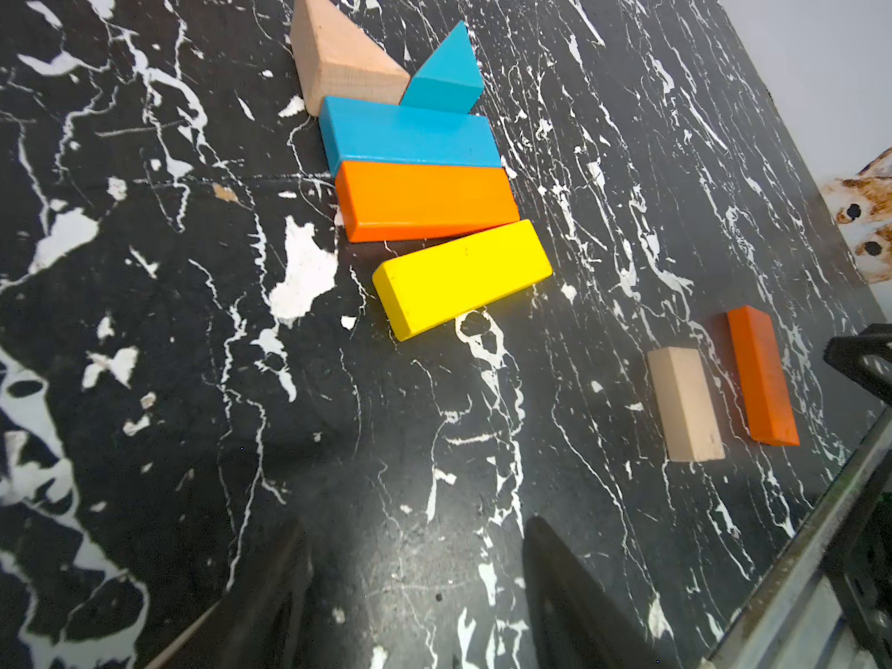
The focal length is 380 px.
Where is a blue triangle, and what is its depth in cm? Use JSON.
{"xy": [446, 72], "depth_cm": 17.3}
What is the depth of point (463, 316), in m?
0.18
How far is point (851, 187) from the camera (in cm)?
46.3
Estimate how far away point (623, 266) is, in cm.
24.3
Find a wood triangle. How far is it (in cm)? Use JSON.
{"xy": [339, 58], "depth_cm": 15.0}
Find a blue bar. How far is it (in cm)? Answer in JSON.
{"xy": [408, 136], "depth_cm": 17.3}
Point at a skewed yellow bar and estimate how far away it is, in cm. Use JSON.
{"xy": [461, 277], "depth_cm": 16.5}
